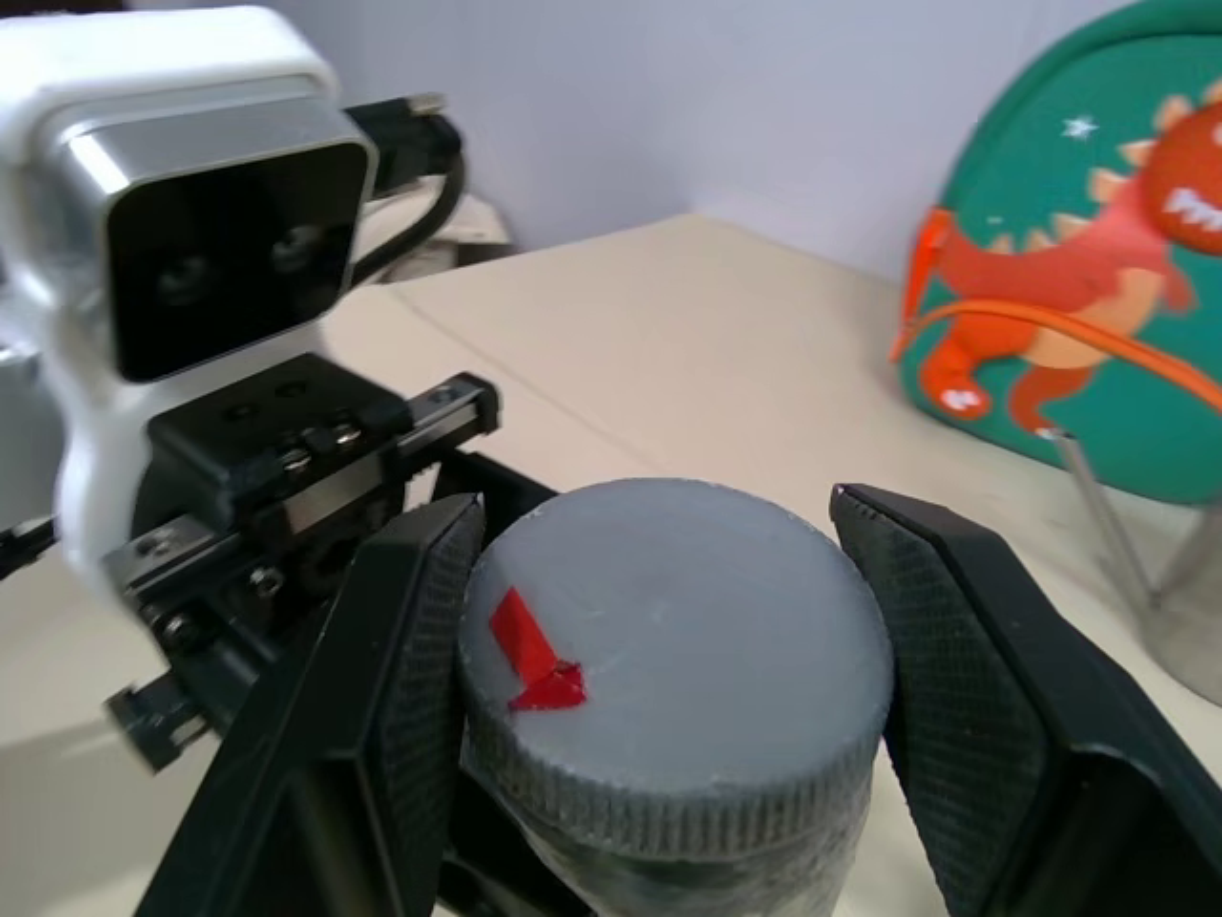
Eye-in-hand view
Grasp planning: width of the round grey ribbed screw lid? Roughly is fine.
0.04m
